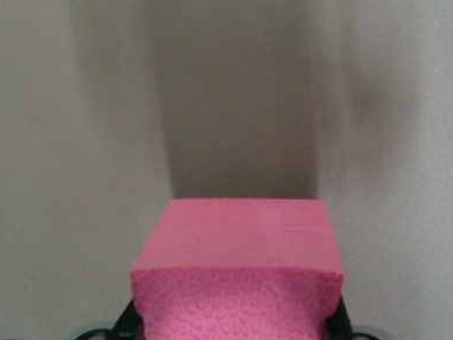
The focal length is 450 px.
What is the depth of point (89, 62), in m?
0.21
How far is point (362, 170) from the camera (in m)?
0.19
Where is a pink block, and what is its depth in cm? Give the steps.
Pixel: (236, 277)
Edges: (137, 309), (334, 309)
Size in the image = 334 - 137 = 197 px
Physical size ≈ 5.7 cm
Depth = focal length · physical size / size in the image = 450 · 5.7 / 197 = 13.0 cm
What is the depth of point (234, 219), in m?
0.16
